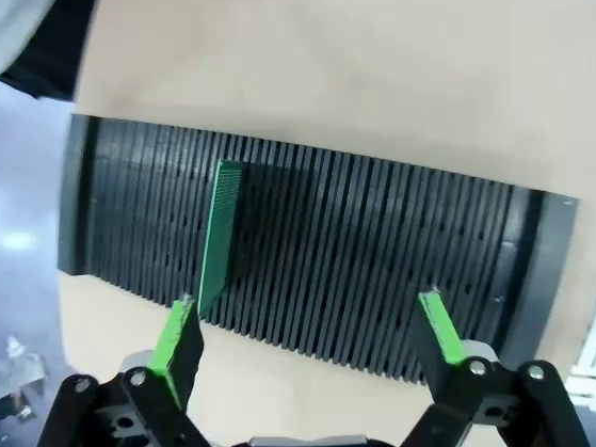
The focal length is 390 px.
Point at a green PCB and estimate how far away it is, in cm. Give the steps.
Location: (228, 173)
Endpoints: (209, 307), (231, 161)
Size in pixels = sqrt((231 - 209)^2 + (307 - 161)^2) = 148 px
True size ≈ 12.1 cm
Depth = focal length * true size / size in pixels = 390 * 12.1 / 148 = 31.9 cm
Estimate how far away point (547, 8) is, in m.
0.274
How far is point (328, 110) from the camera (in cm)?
33.2
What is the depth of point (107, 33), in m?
0.399
